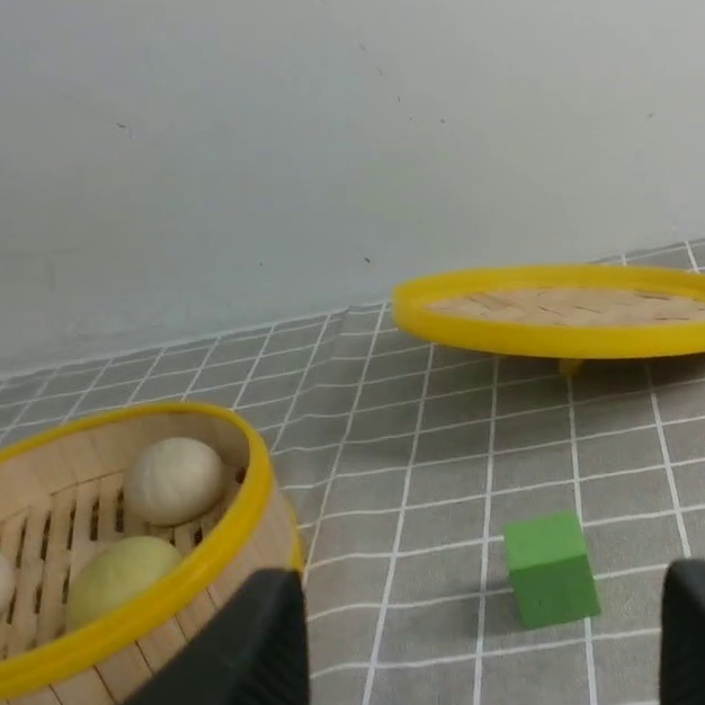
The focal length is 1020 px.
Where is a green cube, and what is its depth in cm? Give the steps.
Position in the image: (550, 571)
Endpoints: (539, 518), (561, 623)
Apparent span = √((561 − 539)² + (623 − 518)²) = 107 px
Physical span ≈ 4.6 cm
Depth = focal length × physical span / apparent span = 1020 × 4.6 / 107 = 43.9 cm
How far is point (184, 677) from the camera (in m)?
0.090
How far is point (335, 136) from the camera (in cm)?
76.1
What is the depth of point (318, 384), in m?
0.717
